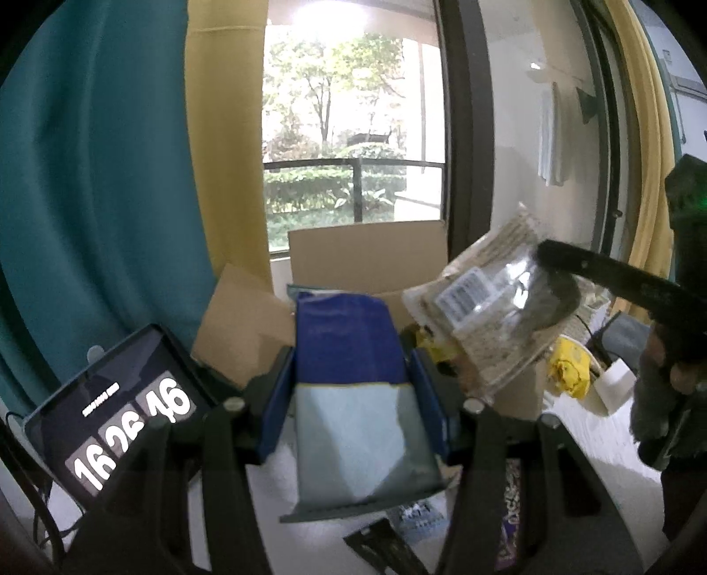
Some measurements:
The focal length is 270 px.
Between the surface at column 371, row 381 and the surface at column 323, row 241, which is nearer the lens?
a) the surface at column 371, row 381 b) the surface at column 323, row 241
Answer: a)
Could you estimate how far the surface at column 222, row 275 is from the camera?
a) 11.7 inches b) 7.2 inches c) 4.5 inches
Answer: a)
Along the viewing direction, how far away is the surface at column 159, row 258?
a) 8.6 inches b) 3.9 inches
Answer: a)
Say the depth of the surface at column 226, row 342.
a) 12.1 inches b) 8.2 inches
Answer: b)
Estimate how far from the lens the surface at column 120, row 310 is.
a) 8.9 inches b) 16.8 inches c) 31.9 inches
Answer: a)
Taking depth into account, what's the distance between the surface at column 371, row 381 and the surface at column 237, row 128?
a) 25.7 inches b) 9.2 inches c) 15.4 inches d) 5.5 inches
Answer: b)
